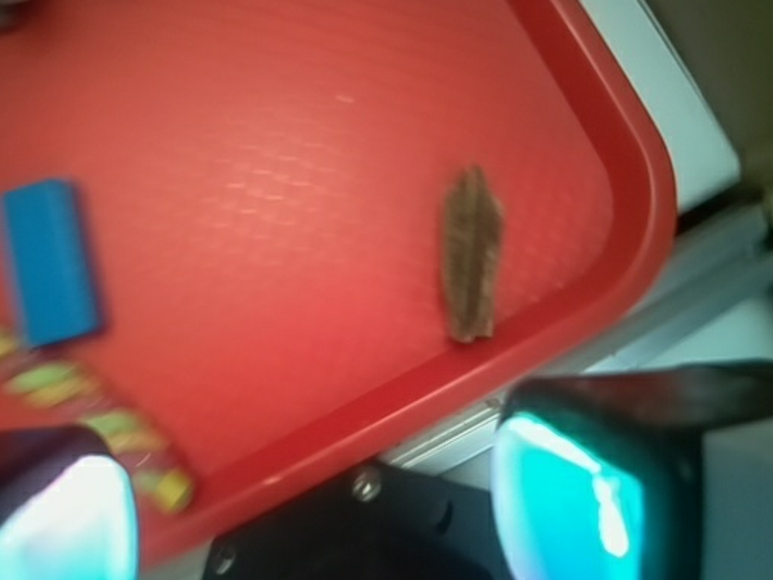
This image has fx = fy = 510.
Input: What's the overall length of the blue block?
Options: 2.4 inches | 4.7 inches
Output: 2.4 inches
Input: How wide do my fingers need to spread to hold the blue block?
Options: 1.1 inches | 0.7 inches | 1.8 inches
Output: 1.1 inches
